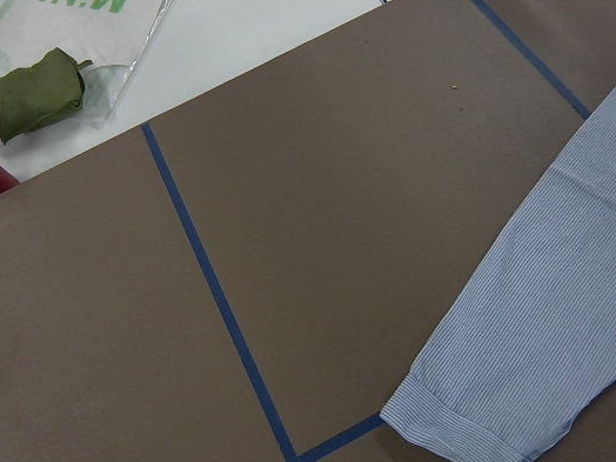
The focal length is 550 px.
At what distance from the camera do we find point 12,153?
30.35 inches

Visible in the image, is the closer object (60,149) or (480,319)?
(480,319)

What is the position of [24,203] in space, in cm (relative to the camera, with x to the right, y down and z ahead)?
(-30.9, -2.9, 60.0)

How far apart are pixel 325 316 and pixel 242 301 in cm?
8.0

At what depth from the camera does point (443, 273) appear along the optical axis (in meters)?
0.494

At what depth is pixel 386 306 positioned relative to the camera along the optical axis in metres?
0.489

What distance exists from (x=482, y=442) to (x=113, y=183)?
0.441 metres

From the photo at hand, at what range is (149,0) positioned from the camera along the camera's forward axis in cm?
85.6

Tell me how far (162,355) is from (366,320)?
189 millimetres

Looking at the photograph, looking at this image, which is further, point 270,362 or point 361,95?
point 361,95

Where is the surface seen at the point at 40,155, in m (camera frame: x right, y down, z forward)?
(-0.369, -0.104, 0.761)

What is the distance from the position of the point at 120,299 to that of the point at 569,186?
440mm

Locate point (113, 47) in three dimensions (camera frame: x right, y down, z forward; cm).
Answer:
(-29.1, -27.5, 82.6)

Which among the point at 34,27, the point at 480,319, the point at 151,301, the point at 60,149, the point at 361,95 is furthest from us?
the point at 34,27

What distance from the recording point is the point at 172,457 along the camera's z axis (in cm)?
46.2

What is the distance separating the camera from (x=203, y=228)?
55.2 cm

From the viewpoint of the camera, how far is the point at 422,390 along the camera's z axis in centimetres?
44.5

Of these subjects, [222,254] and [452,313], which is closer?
[452,313]

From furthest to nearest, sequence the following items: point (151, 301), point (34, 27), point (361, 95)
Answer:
point (34, 27)
point (361, 95)
point (151, 301)

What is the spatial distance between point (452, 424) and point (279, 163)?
301 millimetres

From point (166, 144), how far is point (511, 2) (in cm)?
41.7

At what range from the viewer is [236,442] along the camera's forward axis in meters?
0.459

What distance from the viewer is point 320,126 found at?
1.913 ft
